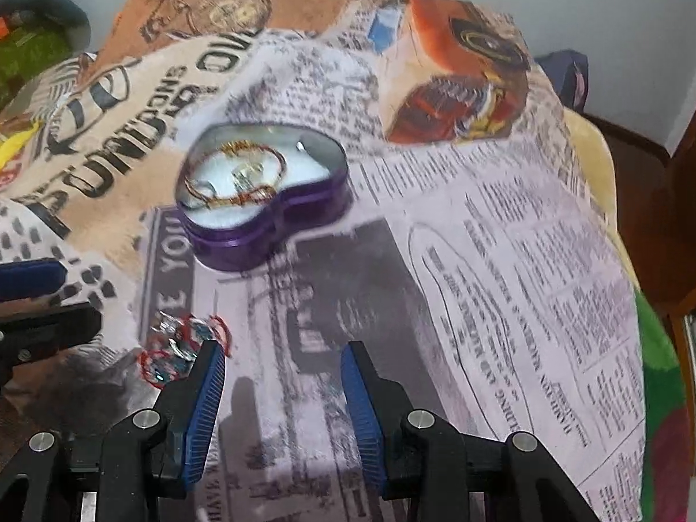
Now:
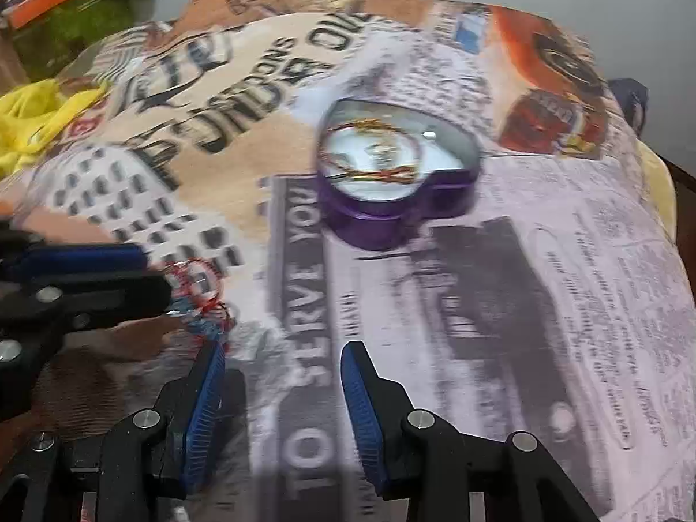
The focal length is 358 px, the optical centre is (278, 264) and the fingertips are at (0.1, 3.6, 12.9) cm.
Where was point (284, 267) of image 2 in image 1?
[152, 297]
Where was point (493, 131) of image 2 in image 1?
[380, 128]
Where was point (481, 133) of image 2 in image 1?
[366, 133]
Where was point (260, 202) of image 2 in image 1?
[137, 236]
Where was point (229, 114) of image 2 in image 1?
[117, 155]
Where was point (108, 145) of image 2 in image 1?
[13, 201]
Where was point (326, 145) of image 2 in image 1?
[193, 175]
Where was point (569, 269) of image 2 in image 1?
[452, 264]
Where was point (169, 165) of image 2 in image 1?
[59, 215]
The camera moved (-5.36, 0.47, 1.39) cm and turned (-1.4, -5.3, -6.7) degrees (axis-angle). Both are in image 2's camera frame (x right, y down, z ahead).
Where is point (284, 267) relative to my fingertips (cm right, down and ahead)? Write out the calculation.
In image 1: (152, 297)
Lens distortion: small
Corrected for the turn = (152, 297) rotated by (1.4, 5.3, 6.7) degrees = (186, 275)
Disparity in x = 186 − 284 = -98 px
Pixels from centre = 186 − 278 = -92 px
Depth = (focal length × move right − pixels from centre × move ahead) ÷ disparity = (358 × (-5.36) − (-92) × 1.39) ÷ (-98) = (-1918.88 − (-127.88)) ÷ (-98) = -1791 ÷ (-98) = 18.3 cm
Right of the camera = (x − centre x) × depth ÷ focal length = (284 − 278) × 18.3 ÷ 358 = 0.3 cm
Down from the camera = (y − centre y) × depth ÷ focal length = (267 − 264) × 18.3 ÷ 358 = 0.2 cm
From the fingertips = (right, down, depth) − fingertips = (0.3, 0.2, 18.3) − (0.1, 3.6, 12.9) = (0.2, -3.4, 5.4) cm
Is that point where the fingertips would close? no
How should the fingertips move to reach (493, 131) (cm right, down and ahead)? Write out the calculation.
In image 1: (380, 128)
Lens distortion: too large to triangulate
Depth by eye ≈ 22.5 cm
Right of the camera ≈ 16.6 cm
Down from the camera ≈ -10.3 cm
From the fingertips = (right, down, depth) − fingertips = (16.6, -10.3, 22.5) − (0.1, 3.6, 12.9) = (16.5, -13.9, 9.6) cm
Is that point where the fingertips would close? no
